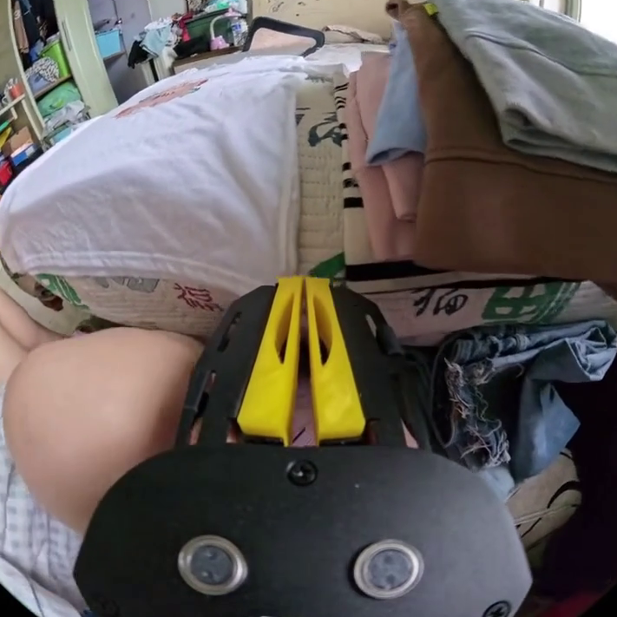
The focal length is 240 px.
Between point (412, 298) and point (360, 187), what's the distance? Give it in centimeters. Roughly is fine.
12

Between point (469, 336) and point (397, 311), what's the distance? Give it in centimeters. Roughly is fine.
12

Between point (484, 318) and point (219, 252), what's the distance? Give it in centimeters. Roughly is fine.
30

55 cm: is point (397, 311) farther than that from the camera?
No

